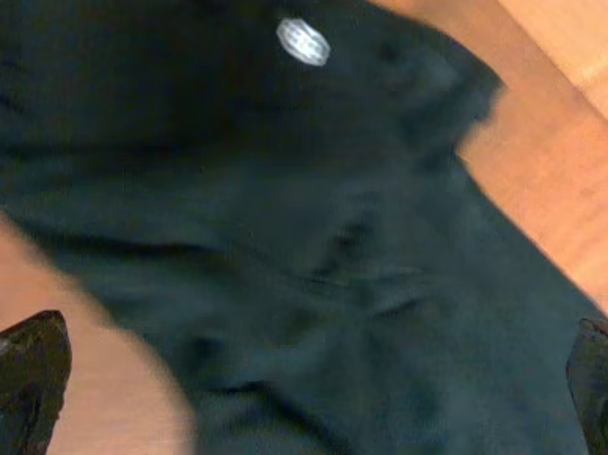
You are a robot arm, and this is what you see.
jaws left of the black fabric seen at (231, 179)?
No.
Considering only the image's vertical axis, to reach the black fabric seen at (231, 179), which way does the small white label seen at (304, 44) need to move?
down
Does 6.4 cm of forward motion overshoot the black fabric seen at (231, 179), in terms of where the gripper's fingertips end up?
No.
